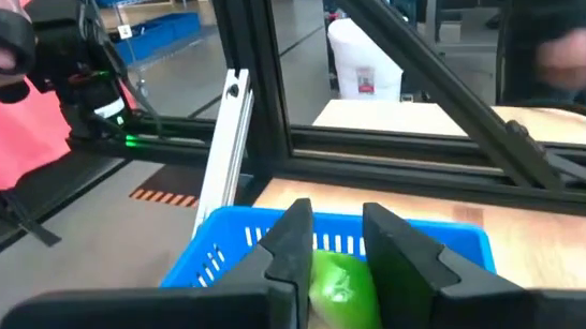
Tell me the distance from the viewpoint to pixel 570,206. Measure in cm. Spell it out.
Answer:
twenty-four centimetres
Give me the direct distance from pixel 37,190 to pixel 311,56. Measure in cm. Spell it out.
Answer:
two hundred forty-eight centimetres
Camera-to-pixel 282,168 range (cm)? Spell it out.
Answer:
thirty-three centimetres
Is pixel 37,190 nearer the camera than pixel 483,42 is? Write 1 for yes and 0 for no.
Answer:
1
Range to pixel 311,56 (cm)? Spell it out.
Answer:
three hundred thirty-nine centimetres
